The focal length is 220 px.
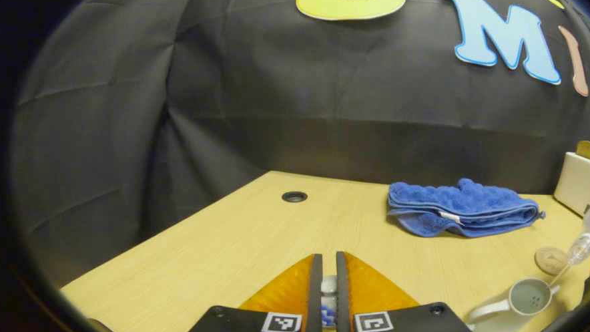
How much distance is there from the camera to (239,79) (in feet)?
1.813

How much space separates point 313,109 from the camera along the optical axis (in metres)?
0.519

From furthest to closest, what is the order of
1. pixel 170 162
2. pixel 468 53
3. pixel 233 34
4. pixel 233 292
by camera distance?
1. pixel 170 162
2. pixel 233 34
3. pixel 468 53
4. pixel 233 292

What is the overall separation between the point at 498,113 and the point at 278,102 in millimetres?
577

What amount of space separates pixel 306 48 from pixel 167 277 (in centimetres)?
60.5

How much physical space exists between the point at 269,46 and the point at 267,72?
86 mm

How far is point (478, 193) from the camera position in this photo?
0.329 meters

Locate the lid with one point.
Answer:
(328, 285)

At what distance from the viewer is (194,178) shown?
0.714 m

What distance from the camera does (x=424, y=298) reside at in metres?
0.169

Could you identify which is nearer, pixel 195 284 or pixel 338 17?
pixel 195 284

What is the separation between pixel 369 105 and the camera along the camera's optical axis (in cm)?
46.3

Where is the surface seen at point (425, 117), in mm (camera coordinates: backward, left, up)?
(-414, -297, 127)

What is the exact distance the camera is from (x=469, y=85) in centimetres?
34.3

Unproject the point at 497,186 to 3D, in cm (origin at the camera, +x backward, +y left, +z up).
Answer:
(-36.8, -52.2, -6.8)

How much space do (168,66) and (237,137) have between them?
41.0cm

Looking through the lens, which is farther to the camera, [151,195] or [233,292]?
[151,195]

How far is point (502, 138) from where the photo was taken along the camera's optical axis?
1.089 feet
